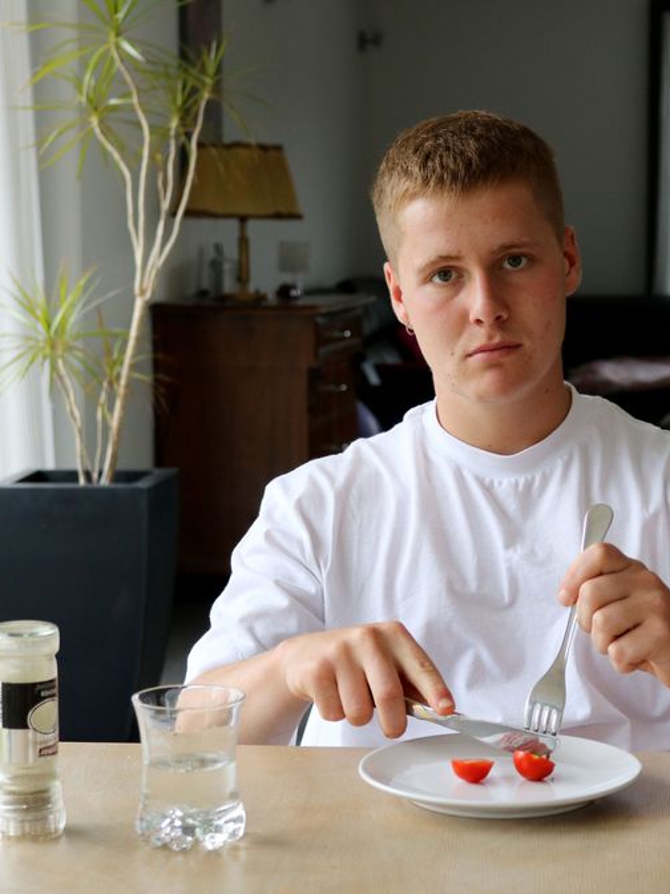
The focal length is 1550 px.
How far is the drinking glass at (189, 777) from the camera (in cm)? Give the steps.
Opposite edges: (183, 684), (187, 851)
Physical size ≈ 11.5 cm
Apparent size = sqrt((187 - 183)^2 + (851 - 684)^2) = 167 px
Depth = focal length * physical size / apparent size = 1550 * 11.5 / 167 = 106.7 cm
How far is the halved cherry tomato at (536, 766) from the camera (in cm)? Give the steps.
Opposite edges: (513, 765), (555, 765)
Physical size ≈ 3.1 cm
Apparent size = 555 - 513 = 42 px
Depth = focal length * physical size / apparent size = 1550 * 3.1 / 42 = 114.4 cm
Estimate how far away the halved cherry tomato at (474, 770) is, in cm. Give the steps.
Opposite edges: (451, 766), (492, 766)
Physical size ≈ 3.1 cm
Apparent size = 492 - 451 = 41 px
Depth = focal length * physical size / apparent size = 1550 * 3.1 / 41 = 117.2 cm
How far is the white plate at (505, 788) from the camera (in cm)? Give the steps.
Opposite edges: (357, 770), (640, 774)
Physical size ≈ 21.4 cm
Apparent size = sqrt((640 - 357)^2 + (774 - 770)^2) = 283 px
Depth = focal length * physical size / apparent size = 1550 * 21.4 / 283 = 117.2 cm
